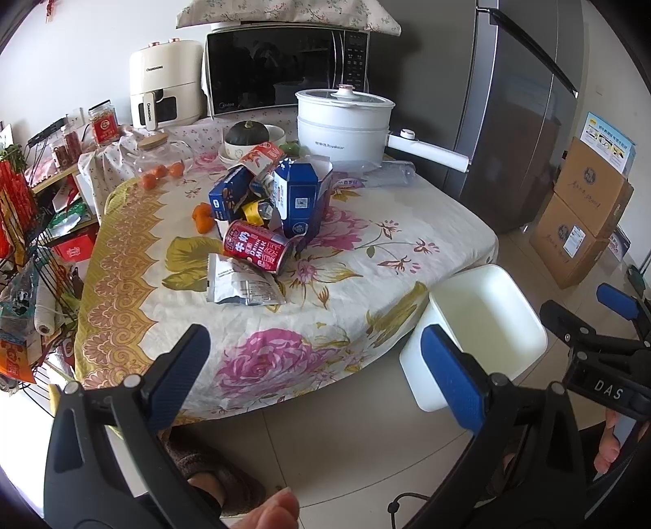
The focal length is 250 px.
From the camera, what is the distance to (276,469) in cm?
37.1

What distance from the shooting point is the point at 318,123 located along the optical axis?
47.5cm

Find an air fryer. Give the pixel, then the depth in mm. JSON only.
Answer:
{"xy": [165, 86], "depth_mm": 492}

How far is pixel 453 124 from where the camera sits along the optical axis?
547mm

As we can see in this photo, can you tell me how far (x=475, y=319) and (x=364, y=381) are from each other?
302 mm

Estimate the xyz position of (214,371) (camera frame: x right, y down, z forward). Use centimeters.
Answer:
(-11.4, 13.1, 24.7)

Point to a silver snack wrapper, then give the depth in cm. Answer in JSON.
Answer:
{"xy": [240, 282], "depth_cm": 29.4}

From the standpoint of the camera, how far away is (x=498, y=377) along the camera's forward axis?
6.3cm

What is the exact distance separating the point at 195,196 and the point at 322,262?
324 millimetres

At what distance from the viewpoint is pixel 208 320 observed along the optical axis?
0.282m

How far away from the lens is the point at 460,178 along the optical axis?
587mm

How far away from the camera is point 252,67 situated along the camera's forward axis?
0.498 metres

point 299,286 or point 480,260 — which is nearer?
point 299,286

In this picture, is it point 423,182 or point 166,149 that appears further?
point 423,182

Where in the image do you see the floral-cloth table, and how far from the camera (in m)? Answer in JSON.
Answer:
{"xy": [366, 261], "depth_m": 0.361}

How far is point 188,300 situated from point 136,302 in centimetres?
8.9

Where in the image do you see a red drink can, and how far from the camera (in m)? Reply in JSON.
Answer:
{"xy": [257, 245], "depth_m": 0.309}

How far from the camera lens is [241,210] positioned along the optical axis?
1.289 feet

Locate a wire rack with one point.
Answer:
[25, 252]

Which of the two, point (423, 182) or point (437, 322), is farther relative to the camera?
point (423, 182)

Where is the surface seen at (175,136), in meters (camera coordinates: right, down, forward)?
(-0.399, -0.344, 0.577)

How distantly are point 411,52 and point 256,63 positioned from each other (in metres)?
0.493

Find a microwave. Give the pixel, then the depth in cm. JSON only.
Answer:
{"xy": [285, 69], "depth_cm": 53.3}
